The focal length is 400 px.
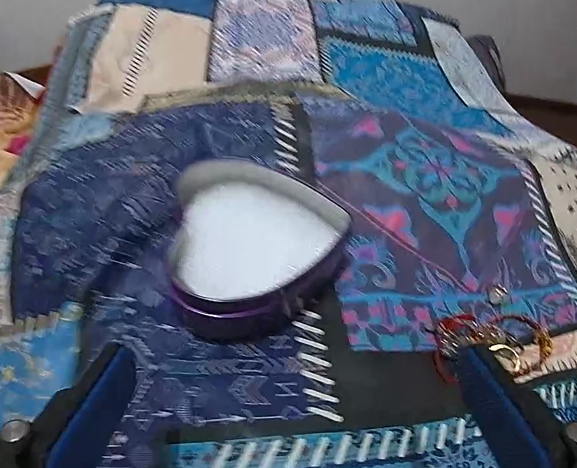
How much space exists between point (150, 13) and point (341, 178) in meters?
0.49

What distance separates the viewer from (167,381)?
0.17m

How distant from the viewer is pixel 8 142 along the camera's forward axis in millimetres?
444

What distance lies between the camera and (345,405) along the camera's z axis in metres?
0.16

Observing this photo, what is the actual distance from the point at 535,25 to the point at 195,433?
1988 millimetres

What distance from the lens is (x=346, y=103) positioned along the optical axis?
0.33m

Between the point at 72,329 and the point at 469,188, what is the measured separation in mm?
268

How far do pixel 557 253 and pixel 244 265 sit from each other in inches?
9.28

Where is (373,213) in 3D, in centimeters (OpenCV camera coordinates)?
(5.4, -1.3, 25.4)

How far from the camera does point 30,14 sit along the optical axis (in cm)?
105.9

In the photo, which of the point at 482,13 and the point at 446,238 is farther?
the point at 482,13

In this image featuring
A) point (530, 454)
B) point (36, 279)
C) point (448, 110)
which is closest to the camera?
point (530, 454)

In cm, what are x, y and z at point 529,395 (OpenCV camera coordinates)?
(5.5, 3.7, 7.5)

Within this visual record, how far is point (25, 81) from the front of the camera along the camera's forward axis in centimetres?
70.5

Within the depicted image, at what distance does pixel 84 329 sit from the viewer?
7.22 inches

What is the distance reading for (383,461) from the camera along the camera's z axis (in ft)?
0.47

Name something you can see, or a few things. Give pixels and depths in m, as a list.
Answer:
- purple heart-shaped box (259,248): 0.200 m

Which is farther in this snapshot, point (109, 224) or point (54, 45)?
point (54, 45)
